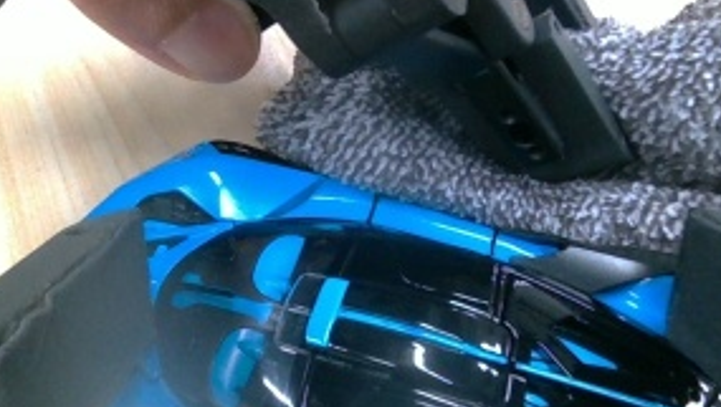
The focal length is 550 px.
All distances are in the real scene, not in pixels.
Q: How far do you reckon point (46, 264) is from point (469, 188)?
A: Around 2.8 inches
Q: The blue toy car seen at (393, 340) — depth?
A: Around 3.3 inches
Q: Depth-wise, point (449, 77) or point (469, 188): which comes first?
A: Point (449, 77)
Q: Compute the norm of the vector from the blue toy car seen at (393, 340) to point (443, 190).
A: Around 1.4 inches
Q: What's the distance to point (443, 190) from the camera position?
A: Around 4.3 inches
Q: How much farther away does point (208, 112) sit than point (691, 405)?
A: Around 2.7 inches
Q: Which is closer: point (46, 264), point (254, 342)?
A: Point (46, 264)
